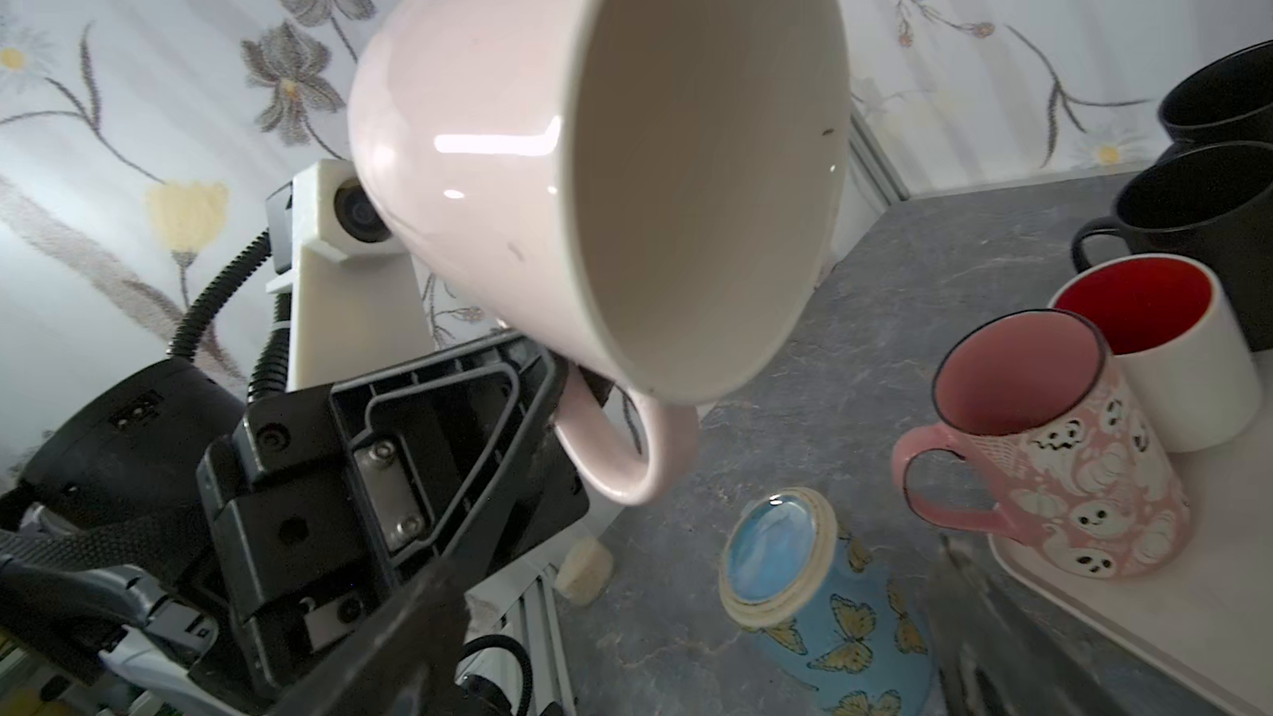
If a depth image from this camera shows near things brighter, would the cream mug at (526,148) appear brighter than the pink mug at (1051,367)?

Yes.

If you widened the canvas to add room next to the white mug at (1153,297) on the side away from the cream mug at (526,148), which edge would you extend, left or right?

Right.

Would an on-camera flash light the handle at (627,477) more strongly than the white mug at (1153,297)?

Yes.

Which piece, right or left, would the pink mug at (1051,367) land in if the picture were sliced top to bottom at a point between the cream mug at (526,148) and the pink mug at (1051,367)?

Right.

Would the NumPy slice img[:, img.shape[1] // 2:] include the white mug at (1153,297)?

Yes.

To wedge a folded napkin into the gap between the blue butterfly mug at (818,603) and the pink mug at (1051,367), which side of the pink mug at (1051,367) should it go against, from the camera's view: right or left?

Left.

